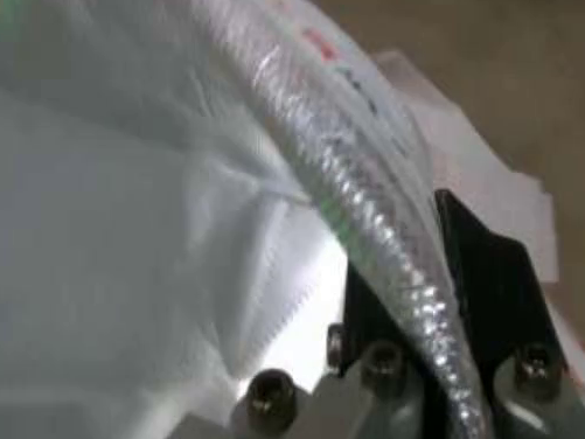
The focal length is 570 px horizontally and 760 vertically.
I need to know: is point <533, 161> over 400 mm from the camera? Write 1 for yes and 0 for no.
1

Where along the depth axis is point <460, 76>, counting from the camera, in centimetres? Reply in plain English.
The camera is separated from point <460, 76> by 70.6 cm.

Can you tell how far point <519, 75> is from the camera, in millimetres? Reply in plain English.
Point <519, 75> has a depth from the camera of 689 mm.

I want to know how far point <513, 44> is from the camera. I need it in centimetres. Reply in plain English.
In this image, the depth of point <513, 44> is roughly 72.1 cm.

